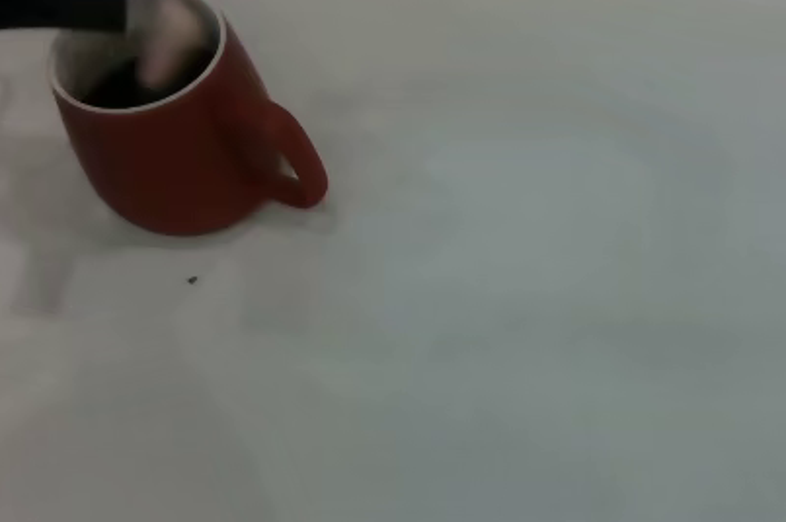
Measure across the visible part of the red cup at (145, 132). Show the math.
Real span ≈ 7.9 cm
Edges: (77, 155), (266, 94)
Span in pixels = √((266 − 77)² + (155 − 94)²) = 199 px
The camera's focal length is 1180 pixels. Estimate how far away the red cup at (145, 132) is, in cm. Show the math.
Depth = focal length × real span ÷ span in pixels = 1180 × 7.9 ÷ 199 = 46.8 cm
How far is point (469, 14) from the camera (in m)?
0.590
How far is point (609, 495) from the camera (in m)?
0.462
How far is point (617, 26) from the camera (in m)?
0.585
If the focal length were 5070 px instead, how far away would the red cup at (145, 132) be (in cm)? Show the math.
Depth = focal length × real span ÷ span in pixels = 5070 × 7.9 ÷ 199 = 201.3 cm
